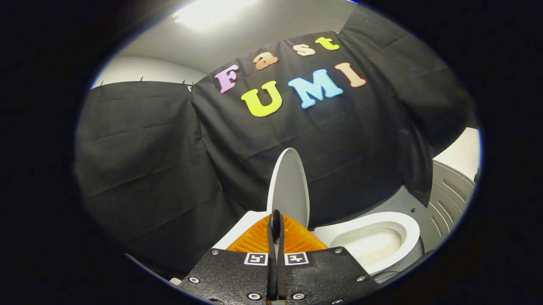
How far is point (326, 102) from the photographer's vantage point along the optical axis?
36.71 inches

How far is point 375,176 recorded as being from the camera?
94.8 cm

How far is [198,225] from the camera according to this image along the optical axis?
2.581 ft

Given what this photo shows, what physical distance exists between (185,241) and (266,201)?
76.6cm

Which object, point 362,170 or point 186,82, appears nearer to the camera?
point 362,170

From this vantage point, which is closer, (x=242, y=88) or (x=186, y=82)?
(x=242, y=88)

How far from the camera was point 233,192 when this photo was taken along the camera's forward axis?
1.138 metres

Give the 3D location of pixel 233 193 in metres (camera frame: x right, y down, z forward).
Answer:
(-0.381, 0.359, 1.139)

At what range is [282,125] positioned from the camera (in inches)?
39.94

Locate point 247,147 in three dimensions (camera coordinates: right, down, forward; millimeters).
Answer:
(-232, -94, 1074)

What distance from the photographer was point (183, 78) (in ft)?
3.918

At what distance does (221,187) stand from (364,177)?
1222 mm

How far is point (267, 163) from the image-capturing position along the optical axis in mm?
1064

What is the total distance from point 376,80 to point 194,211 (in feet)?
6.257

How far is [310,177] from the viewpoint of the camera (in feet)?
3.371

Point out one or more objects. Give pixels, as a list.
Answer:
- white toilet lid (291, 186)

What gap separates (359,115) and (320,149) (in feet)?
1.499
